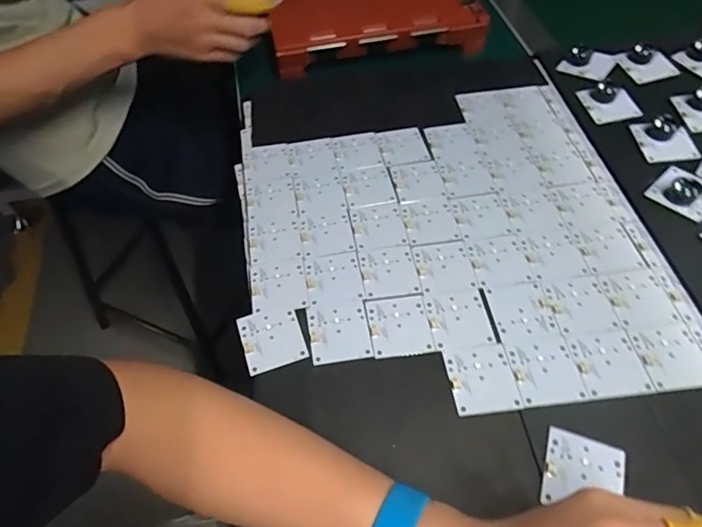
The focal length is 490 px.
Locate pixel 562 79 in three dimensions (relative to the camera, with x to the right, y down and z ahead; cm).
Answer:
(22.0, -19.3, 52.2)

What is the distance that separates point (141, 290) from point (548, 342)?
1068 mm

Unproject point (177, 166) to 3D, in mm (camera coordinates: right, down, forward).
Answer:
(-228, -127, 625)

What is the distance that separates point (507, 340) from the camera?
14.17 inches

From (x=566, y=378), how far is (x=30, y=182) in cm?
66.1

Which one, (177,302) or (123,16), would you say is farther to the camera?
(177,302)

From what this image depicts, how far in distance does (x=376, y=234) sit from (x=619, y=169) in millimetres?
227

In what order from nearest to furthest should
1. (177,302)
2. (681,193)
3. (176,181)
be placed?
(681,193)
(176,181)
(177,302)

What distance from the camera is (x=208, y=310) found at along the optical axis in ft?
3.998

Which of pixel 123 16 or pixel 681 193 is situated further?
pixel 123 16

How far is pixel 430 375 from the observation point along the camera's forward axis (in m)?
0.344

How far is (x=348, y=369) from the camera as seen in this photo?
1.143ft

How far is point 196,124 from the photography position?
0.601 m

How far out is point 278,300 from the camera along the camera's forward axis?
0.377 m

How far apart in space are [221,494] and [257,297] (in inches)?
6.18

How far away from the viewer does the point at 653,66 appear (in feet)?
1.661

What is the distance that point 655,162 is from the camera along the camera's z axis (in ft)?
1.459

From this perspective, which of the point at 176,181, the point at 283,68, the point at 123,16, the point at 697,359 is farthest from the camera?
the point at 176,181

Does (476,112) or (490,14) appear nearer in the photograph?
(476,112)

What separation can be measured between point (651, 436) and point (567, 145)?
0.265 meters

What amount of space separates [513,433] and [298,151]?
307 millimetres

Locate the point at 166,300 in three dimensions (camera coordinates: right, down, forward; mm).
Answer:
(-466, 91, 1208)

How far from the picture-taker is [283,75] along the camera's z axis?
0.551 meters
